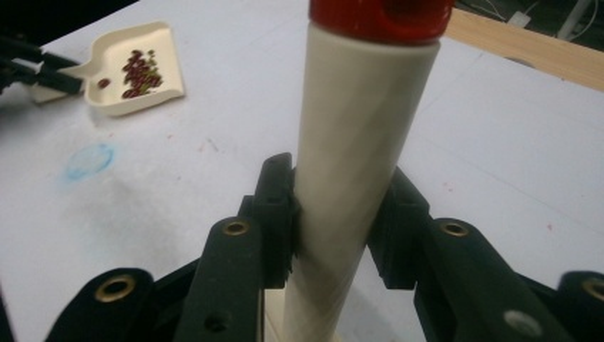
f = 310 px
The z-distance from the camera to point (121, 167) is 12 inches.
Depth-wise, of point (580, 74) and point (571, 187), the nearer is point (571, 187).
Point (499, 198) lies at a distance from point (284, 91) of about 9 inches.
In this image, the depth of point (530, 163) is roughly 10 inches.
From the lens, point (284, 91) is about 14 inches away.
